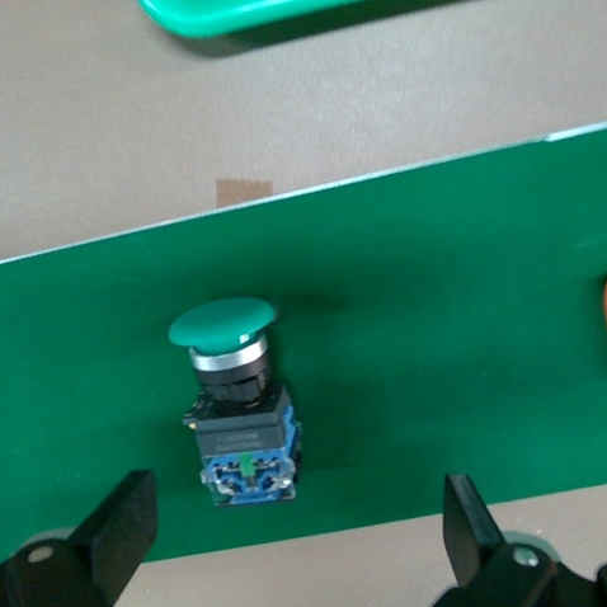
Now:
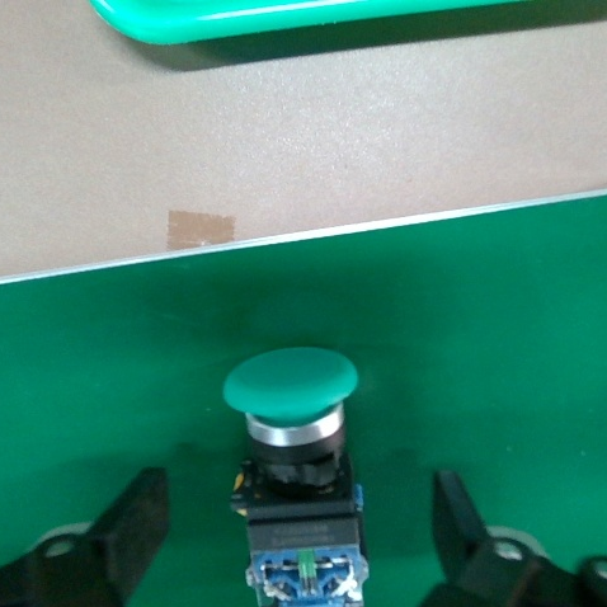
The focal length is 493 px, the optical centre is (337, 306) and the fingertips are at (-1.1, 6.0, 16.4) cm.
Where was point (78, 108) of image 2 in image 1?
[135, 98]
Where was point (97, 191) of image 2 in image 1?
[156, 168]
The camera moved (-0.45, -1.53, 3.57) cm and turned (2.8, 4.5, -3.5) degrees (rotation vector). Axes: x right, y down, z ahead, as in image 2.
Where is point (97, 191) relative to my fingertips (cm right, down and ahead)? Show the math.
Same point in image 1: (156, 168)
Lens distortion: small
With the camera's turn undone = (156, 168) rotated by (-2.8, -4.5, 3.5) degrees = (122, 178)
Disparity in x = 122 - 97 = 25 px
Pixels from centre = 122 - 337 = -215 px
Depth = (focal length * move right - pixels from centre * move ahead) / disparity = (493 * (-0.45) - (-215) * 3.57) / 25 = (-221.85 - (-767.55)) / 25 = 545.7 / 25 = 21.8 cm
Right of the camera = (x - centre x) * depth / focal length = (97 - 337) * 21.8 / 493 = -10.6 cm
Down from the camera = (y - centre y) * depth / focal length = (191 - 306) * 21.8 / 493 = -5.1 cm
Offset = (right, down, depth) - fingertips = (-10.6, -5.1, 21.8) - (-1.1, 6.0, 16.4) = (-9.5, -11.1, 5.4) cm
Would closing now pinch that exact spot? no
